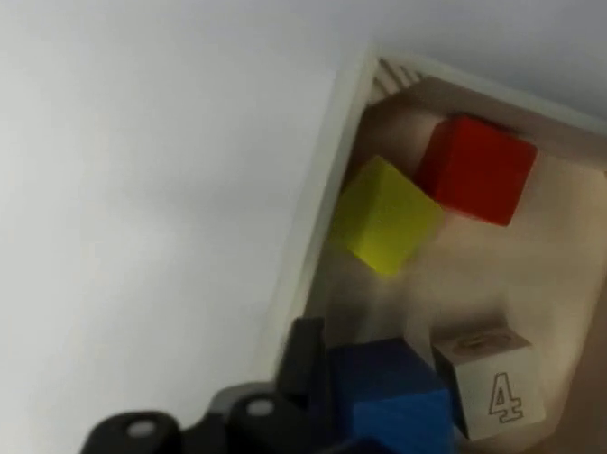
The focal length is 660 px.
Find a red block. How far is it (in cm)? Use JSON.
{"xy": [474, 168], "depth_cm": 22.2}
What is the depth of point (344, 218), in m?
0.216
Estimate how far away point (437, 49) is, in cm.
24.5
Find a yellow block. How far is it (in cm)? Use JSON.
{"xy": [387, 216], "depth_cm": 21.8}
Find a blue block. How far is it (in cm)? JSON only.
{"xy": [390, 394], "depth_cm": 20.6}
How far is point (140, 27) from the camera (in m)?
0.225
